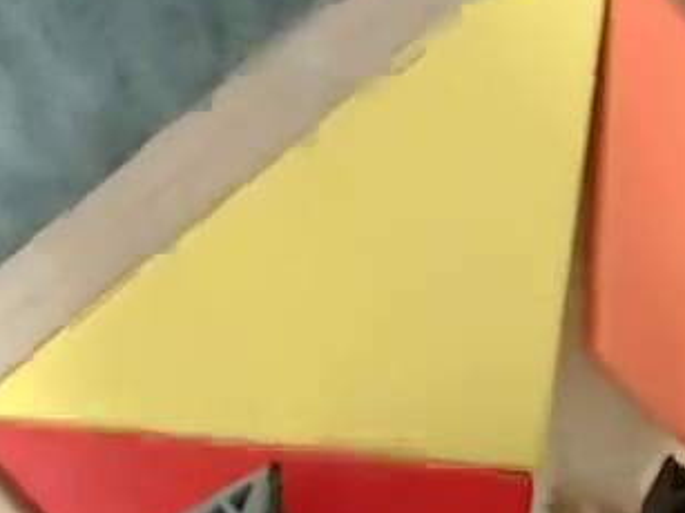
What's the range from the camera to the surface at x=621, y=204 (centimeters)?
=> Somewhere near 12.0 cm.
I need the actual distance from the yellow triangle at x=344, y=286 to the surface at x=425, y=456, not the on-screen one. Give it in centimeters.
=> Straight line: 2.3 cm.
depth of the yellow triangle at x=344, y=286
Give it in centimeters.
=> That's 12.1 cm.
